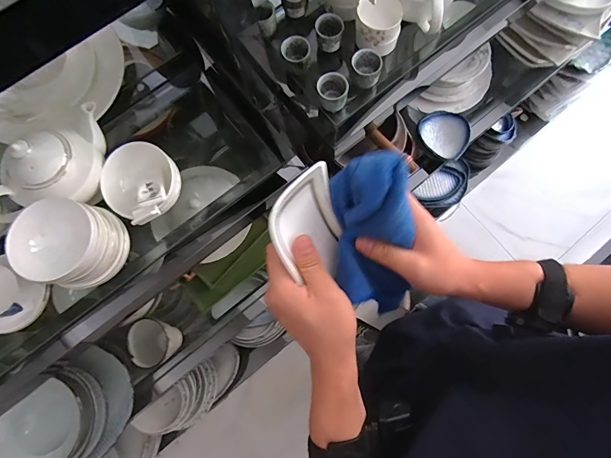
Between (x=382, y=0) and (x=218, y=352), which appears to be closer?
(x=382, y=0)

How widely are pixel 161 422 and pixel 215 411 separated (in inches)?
16.86

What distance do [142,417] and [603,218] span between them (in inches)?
80.02

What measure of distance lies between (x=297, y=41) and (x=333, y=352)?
0.516 metres

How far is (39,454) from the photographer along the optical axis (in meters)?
0.762

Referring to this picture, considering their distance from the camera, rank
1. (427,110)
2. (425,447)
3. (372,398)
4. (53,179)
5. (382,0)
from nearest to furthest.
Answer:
(425,447) → (372,398) → (53,179) → (382,0) → (427,110)

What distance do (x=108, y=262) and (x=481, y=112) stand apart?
4.180 feet

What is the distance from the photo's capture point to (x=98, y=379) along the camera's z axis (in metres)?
0.809

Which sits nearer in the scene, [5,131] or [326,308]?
[326,308]

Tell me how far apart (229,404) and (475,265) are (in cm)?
145.6

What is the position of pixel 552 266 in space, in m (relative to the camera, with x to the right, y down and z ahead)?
(0.253, 0.038, 0.345)

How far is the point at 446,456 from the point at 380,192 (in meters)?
0.215

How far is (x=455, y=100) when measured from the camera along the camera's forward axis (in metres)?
0.964

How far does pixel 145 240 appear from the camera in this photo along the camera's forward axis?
635 millimetres

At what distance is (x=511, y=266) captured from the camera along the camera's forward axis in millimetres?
347

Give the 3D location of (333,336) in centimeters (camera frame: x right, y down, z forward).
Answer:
(2.5, 9.4, 31.1)

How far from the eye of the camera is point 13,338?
0.641 m

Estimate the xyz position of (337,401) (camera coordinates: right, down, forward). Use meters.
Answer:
(0.030, 0.155, 0.319)

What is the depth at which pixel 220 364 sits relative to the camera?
124.9 cm

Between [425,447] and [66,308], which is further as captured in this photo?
[66,308]

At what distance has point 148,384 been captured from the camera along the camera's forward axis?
893mm

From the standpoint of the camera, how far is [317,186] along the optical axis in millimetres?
340

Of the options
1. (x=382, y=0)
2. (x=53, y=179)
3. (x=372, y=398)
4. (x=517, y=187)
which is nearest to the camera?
(x=372, y=398)
